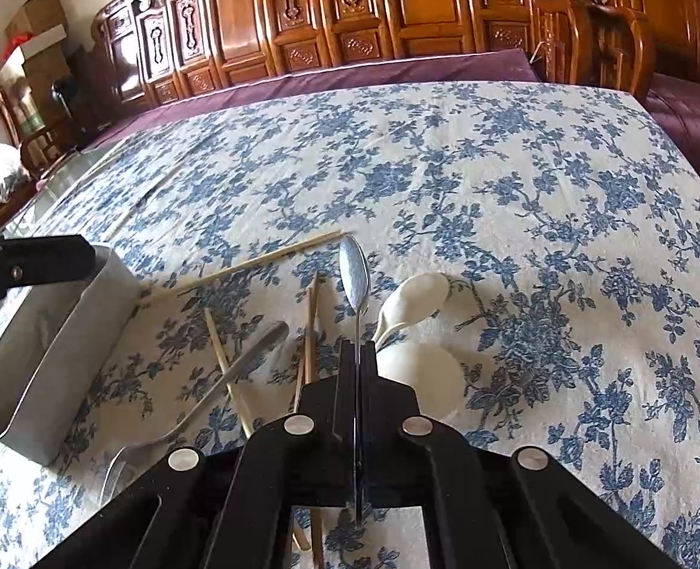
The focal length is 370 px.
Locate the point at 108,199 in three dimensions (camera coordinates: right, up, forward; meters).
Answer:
(-0.398, 0.133, 0.498)

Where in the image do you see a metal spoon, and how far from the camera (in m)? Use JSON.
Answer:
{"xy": [356, 271], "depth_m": 0.163}

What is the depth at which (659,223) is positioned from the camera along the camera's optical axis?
0.230 meters

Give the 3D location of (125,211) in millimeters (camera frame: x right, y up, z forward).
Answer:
(-319, 98, 444)

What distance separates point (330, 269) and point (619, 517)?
0.821ft

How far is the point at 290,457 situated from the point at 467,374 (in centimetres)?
15.0

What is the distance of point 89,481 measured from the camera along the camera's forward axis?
0.621ft

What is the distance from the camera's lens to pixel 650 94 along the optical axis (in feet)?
1.733

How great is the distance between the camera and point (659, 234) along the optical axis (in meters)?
0.223

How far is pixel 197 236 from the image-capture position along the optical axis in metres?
0.353

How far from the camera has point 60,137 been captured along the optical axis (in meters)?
1.313

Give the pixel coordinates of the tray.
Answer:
[54, 337]

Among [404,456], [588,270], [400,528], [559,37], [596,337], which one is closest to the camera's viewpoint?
[404,456]

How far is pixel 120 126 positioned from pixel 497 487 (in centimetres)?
186.8

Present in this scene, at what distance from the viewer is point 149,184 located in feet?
1.581

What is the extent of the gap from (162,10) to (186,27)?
189 mm

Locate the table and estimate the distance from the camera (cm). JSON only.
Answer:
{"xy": [538, 194], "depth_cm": 28.5}

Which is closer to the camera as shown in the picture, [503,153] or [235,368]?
[235,368]

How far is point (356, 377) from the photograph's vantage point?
4.10 inches

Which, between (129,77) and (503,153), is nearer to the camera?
(503,153)
